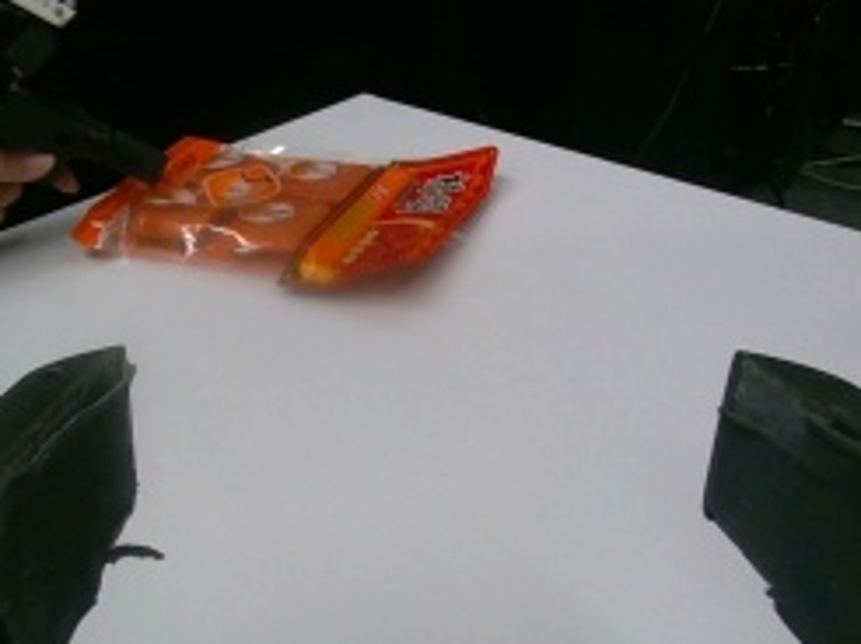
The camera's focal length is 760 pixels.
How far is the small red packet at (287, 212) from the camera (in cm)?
53.0
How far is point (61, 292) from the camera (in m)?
0.497
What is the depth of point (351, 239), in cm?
48.4
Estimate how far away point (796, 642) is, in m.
0.248
